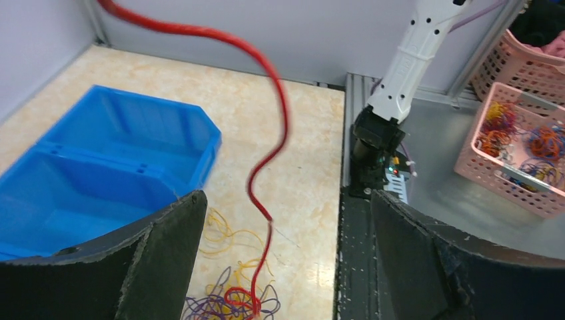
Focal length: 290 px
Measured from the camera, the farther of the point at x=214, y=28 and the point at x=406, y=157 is the point at x=214, y=28.
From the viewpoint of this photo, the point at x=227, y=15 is 73.6 cm away.
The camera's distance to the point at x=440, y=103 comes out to 78.1 cm.
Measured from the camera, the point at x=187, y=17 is 75.7 cm away.
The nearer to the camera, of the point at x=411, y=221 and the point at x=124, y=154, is the point at x=411, y=221.
